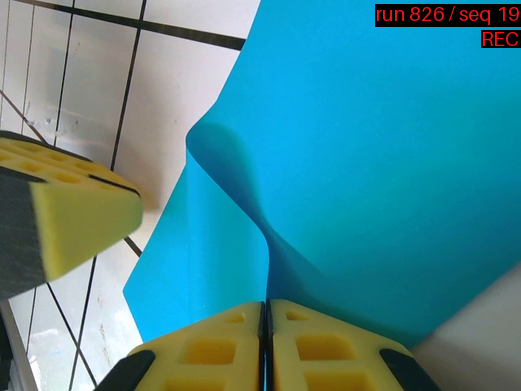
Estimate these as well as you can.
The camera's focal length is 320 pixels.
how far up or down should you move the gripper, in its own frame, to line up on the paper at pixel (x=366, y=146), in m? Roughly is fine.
You need 0.05 m up.
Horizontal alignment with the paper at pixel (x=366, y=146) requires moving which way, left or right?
That's right.
